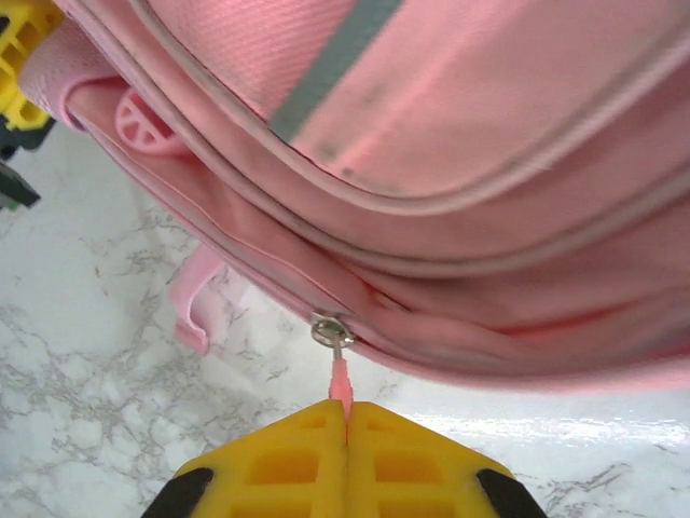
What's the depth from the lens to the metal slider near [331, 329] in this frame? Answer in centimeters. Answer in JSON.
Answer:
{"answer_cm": 12.9}
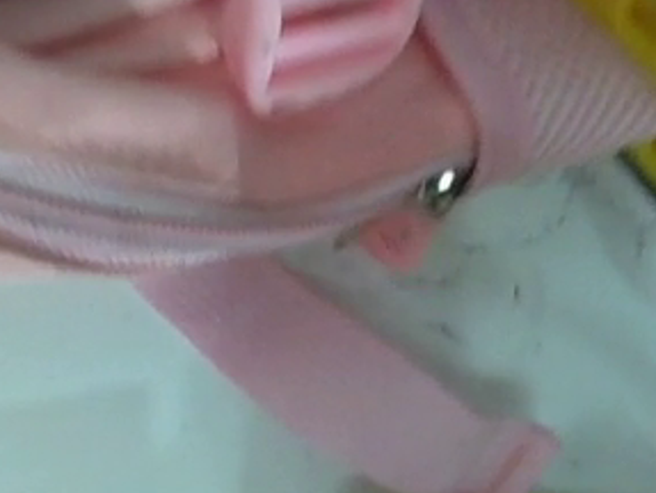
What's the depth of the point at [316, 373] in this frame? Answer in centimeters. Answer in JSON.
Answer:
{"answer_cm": 18.8}
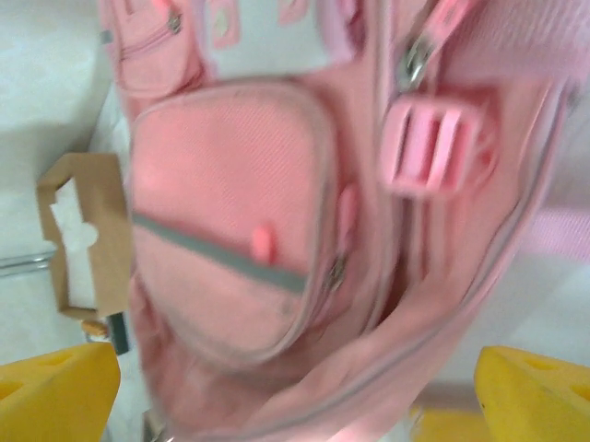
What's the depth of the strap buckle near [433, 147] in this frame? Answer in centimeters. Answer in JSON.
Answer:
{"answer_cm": 13.8}
